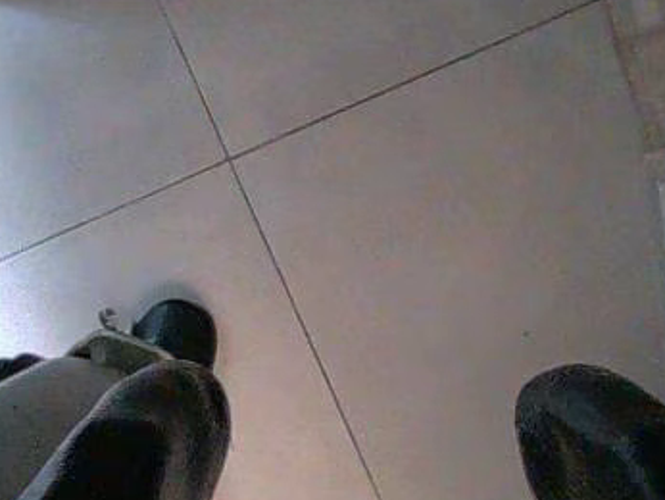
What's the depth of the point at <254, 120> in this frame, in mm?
632 mm

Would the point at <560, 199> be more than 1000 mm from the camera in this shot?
no

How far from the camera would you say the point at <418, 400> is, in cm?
65 cm

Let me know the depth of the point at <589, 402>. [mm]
86 mm

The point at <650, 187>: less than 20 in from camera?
no

